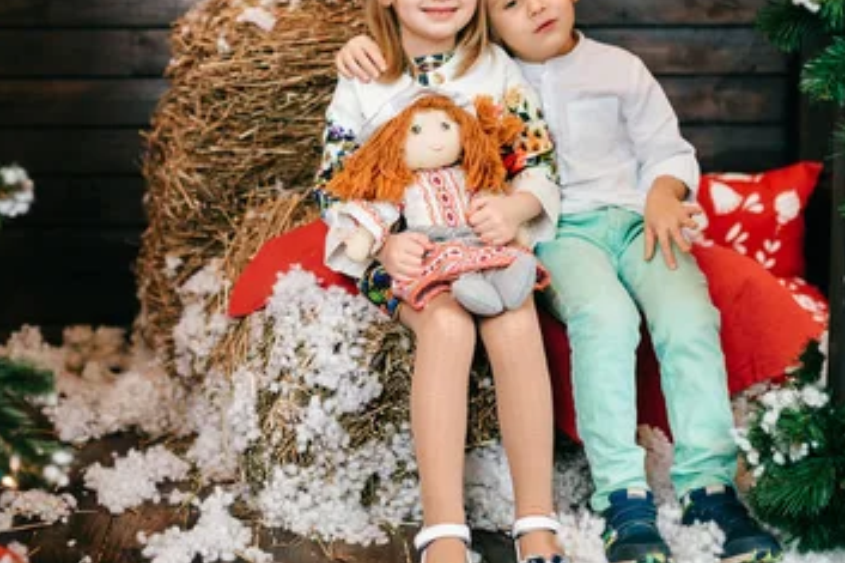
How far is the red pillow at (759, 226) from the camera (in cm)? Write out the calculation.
Edges: (699, 183), (818, 183)
True size ≈ 28.6 cm
Apparent size = 818 − 699 = 119 px
Focal length ≈ 1450 px
Depth = focal length × true size ÷ apparent size = 1450 × 28.6 ÷ 119 = 348.5 cm
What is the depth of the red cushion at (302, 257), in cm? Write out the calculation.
Edges: (227, 311), (355, 284)
True size ≈ 25.1 cm
Apparent size = √((355 − 227)² + (311 − 284)²) = 131 px
Depth = focal length × true size ÷ apparent size = 1450 × 25.1 ÷ 131 = 277.8 cm
